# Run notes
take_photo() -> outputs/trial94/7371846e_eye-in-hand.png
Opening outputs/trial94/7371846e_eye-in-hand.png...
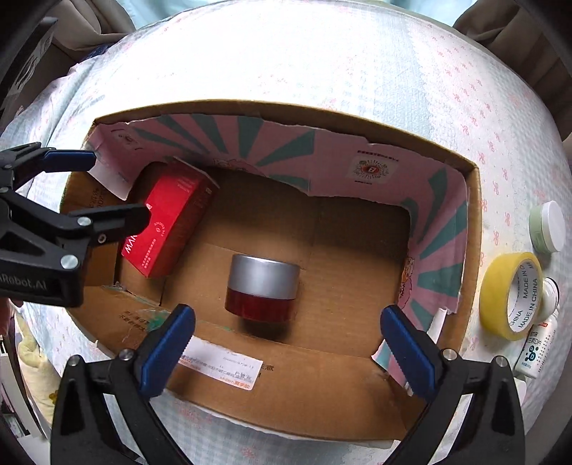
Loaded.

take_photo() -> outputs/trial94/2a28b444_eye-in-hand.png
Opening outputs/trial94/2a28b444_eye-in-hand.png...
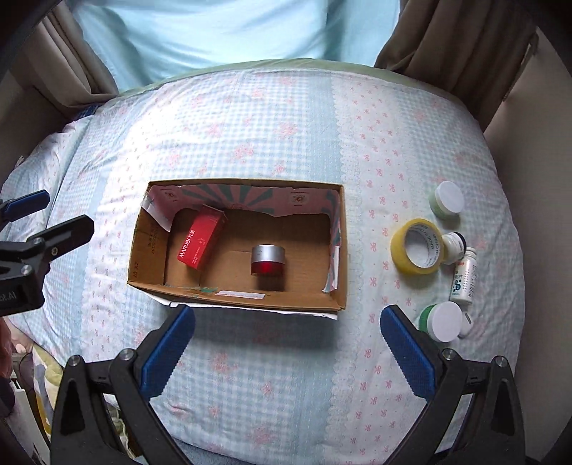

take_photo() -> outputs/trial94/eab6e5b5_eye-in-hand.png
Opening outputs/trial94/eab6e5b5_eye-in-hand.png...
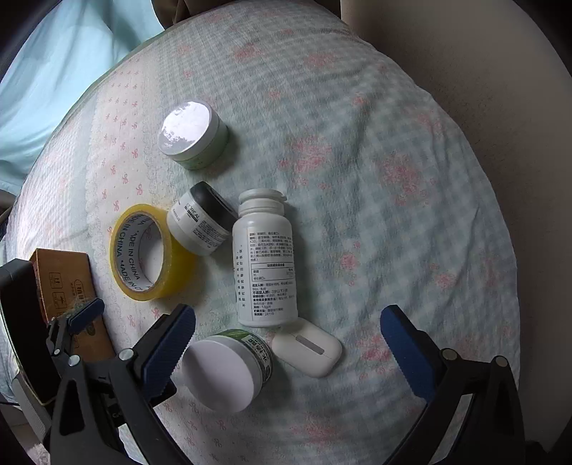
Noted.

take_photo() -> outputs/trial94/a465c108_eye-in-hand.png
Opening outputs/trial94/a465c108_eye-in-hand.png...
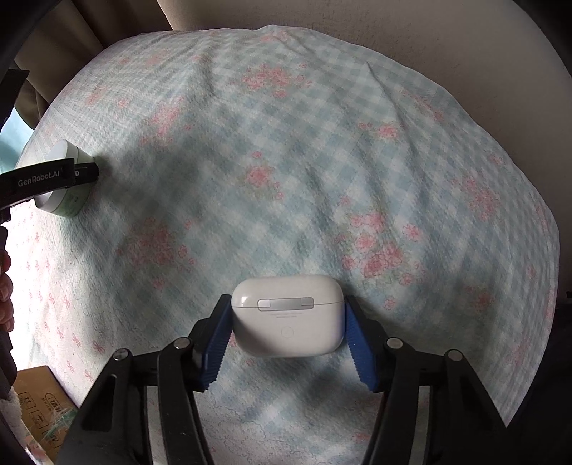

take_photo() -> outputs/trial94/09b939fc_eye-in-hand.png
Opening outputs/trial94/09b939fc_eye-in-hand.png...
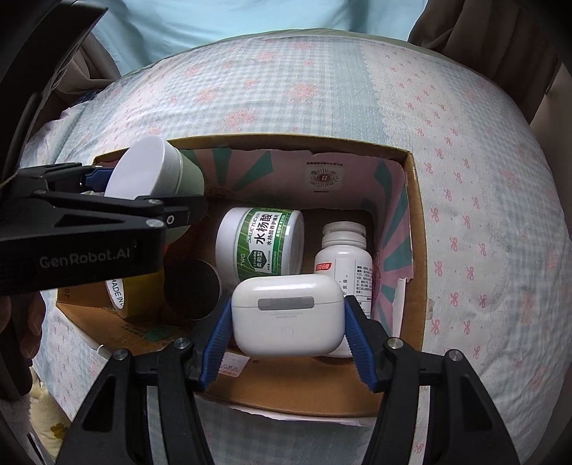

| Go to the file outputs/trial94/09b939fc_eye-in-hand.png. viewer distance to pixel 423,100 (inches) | 10 |
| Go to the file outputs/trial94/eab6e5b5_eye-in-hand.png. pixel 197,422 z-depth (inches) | 7 |
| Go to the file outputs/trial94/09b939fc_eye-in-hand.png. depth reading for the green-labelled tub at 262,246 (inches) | 6 |
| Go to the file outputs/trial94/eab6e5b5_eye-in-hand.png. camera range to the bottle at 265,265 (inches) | 6 |
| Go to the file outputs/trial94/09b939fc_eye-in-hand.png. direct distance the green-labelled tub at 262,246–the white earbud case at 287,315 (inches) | 2 |
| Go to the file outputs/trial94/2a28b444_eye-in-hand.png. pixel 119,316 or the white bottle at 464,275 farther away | pixel 119,316 |
